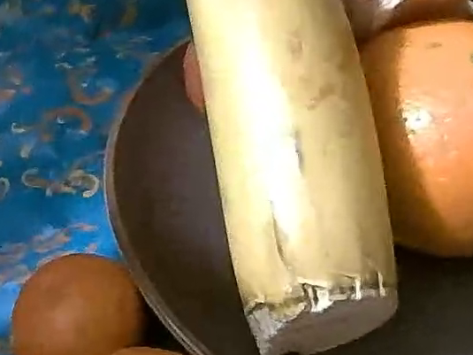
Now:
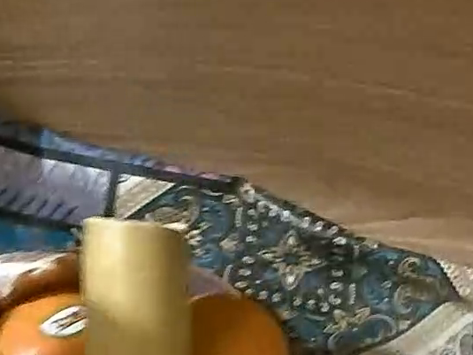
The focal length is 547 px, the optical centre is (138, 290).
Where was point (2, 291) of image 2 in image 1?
[384, 1]
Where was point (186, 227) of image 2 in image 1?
out of view
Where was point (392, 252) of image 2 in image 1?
out of view
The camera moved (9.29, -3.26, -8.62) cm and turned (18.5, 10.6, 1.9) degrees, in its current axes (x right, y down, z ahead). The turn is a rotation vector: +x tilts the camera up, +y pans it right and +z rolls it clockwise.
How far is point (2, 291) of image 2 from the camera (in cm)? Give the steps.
Match in image 1: (384, 1)
Lens distortion: too large to triangulate
Depth ~ 22.3 cm
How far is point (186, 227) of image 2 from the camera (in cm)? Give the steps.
Match in image 1: out of view, so can't triangulate
Depth ~ 33.9 cm
